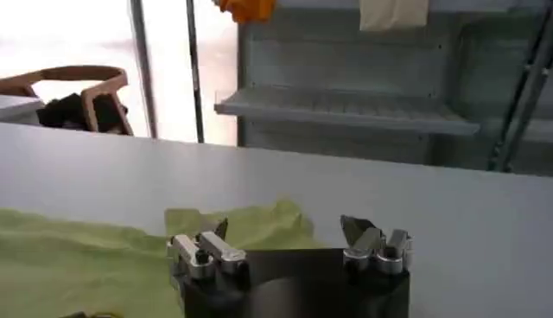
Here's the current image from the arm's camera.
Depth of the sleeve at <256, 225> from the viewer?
Depth: 0.312m.

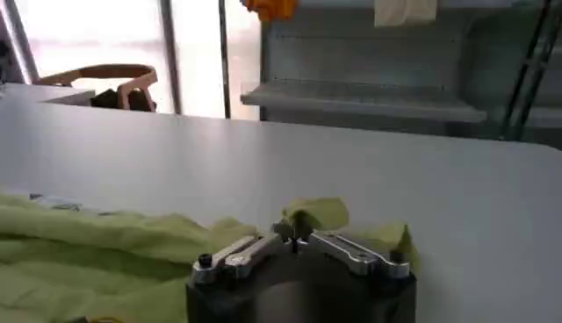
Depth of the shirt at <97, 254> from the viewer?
Depth: 0.253m.

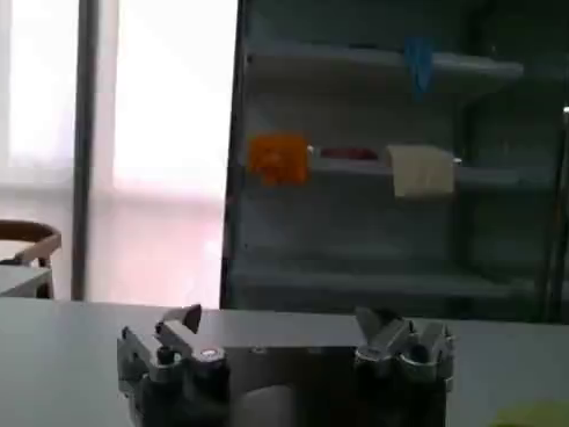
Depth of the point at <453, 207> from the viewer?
Depth: 1.618m.

